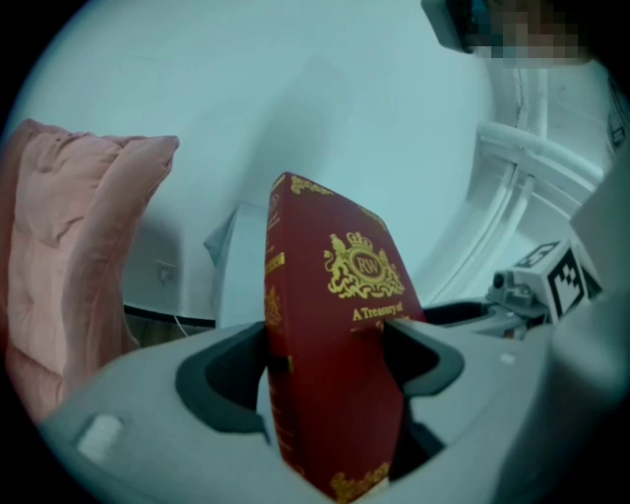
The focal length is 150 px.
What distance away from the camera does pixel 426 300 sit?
1195mm

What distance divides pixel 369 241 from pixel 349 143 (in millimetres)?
507

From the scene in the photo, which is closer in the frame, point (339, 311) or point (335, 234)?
point (339, 311)

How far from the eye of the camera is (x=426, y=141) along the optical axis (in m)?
0.58

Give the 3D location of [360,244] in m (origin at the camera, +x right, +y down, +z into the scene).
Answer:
(0.037, -0.005, 0.135)

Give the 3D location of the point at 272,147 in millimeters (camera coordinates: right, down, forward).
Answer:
(-150, -316, 390)

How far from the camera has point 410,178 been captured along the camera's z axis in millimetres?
678

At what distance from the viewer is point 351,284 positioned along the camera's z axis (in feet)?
0.36

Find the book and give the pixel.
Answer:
[336,375]

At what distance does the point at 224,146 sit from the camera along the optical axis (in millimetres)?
333

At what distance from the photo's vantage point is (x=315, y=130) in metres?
0.41

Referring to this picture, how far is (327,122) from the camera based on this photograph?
1.322 feet

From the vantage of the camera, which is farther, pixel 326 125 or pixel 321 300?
pixel 326 125

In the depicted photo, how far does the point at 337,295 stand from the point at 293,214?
2.78 inches

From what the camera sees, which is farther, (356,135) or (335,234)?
(356,135)

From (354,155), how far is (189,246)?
708 millimetres

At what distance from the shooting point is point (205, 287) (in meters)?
0.55

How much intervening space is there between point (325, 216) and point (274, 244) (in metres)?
0.05
